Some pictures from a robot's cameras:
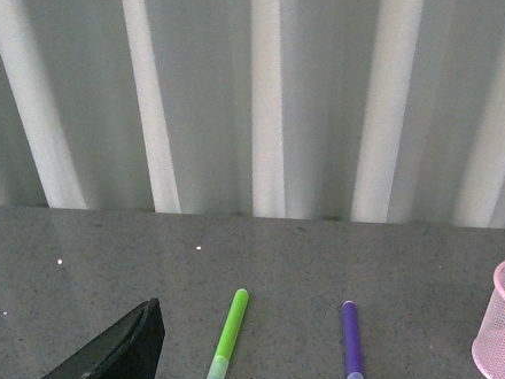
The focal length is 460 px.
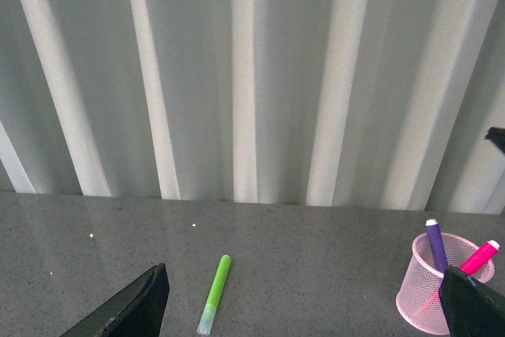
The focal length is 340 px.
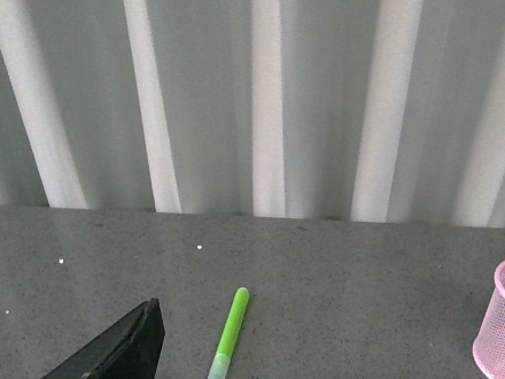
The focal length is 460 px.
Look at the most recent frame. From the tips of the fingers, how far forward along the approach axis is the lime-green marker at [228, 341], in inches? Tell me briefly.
That'd be 9.7 inches.
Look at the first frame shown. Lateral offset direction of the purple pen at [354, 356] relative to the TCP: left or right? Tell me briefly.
Right for the purple pen at [354, 356].
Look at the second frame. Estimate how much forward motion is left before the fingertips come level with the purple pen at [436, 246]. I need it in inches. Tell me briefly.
It's 8.7 inches.
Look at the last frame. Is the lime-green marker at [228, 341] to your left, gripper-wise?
Yes.
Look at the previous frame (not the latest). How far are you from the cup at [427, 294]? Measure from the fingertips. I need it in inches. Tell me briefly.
The cup at [427, 294] is 13.8 inches away.
